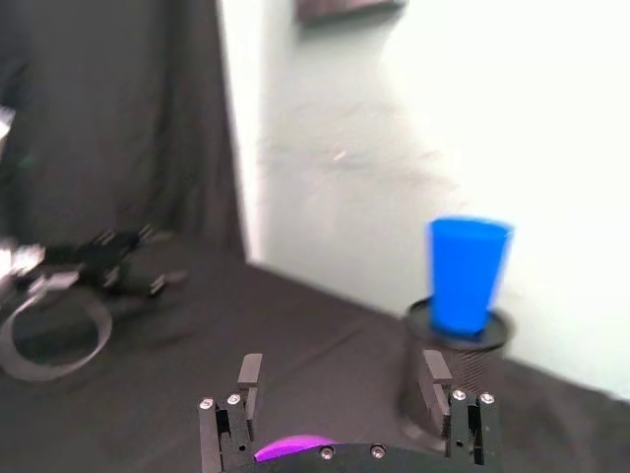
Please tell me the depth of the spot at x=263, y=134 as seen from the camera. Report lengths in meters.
1.065
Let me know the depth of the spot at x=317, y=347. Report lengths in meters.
0.454
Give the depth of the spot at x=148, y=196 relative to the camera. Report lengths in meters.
0.919
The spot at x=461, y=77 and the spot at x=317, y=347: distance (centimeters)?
54.3
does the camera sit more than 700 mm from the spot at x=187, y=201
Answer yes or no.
yes
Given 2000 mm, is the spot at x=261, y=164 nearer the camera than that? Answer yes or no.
yes
